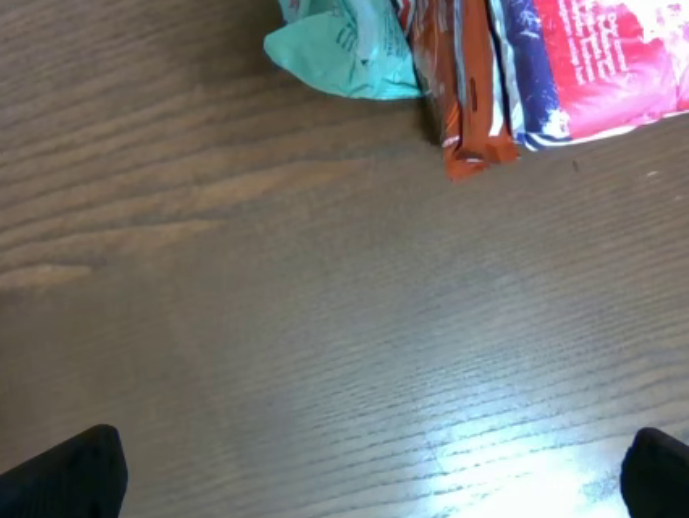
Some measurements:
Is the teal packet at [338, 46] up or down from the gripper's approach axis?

up

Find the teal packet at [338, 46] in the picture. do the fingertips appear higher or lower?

lower

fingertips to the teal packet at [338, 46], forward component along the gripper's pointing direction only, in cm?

16.8 centimeters

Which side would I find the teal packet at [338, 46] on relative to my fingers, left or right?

left

